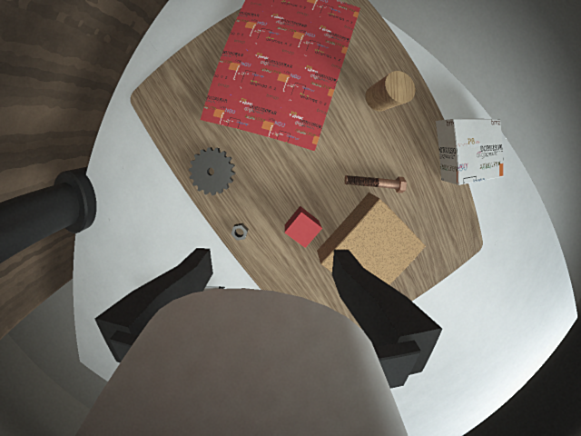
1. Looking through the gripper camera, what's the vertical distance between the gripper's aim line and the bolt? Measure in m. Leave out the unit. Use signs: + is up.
+0.036
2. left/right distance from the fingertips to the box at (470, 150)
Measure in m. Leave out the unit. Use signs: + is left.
-0.208
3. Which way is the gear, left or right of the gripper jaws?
left
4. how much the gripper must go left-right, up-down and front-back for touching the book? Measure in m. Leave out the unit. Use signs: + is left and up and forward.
(-0.005, +0.149, +0.102)
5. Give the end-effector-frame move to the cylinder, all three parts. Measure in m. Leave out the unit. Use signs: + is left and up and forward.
(-0.096, +0.120, +0.061)
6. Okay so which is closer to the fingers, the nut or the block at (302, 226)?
block
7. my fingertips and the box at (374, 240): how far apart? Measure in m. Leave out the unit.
0.130
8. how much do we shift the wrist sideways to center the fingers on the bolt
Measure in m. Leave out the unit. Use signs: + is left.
-0.104
